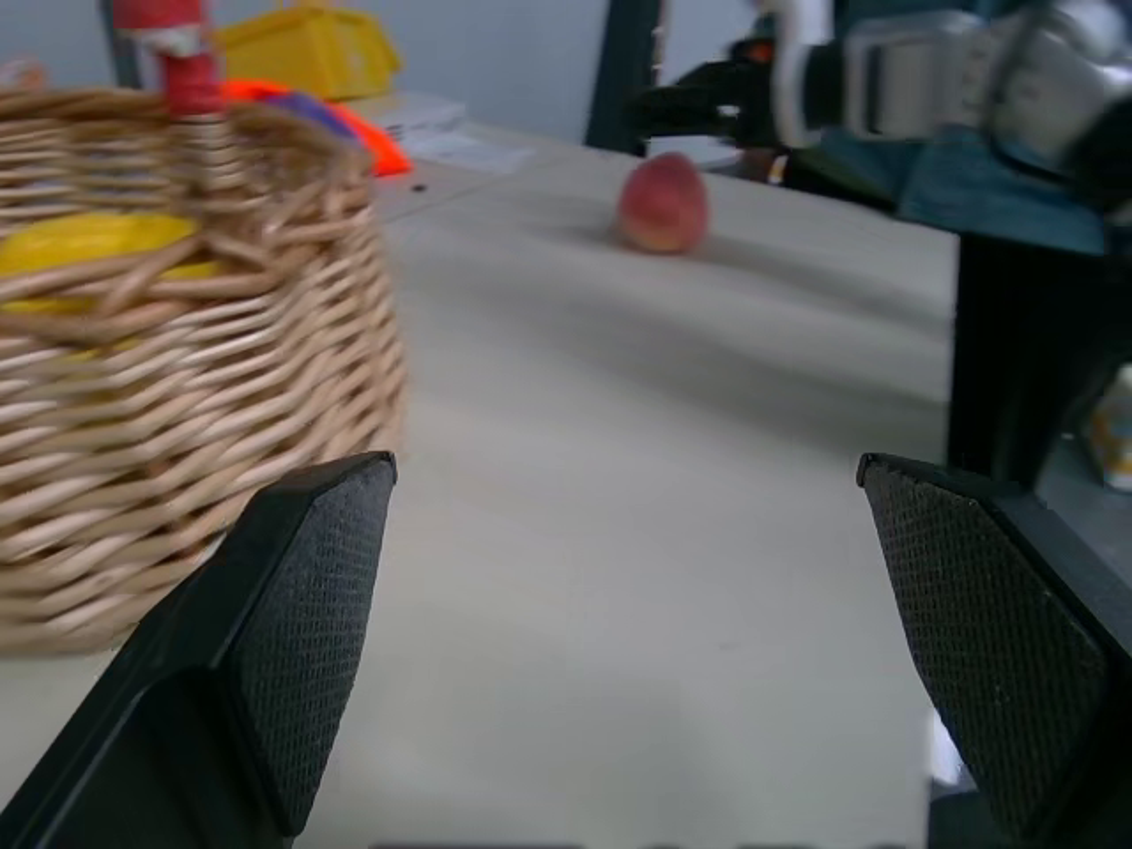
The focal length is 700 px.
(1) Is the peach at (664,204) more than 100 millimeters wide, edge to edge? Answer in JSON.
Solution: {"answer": false}
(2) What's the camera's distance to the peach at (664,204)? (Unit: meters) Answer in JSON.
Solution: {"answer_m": 0.487}
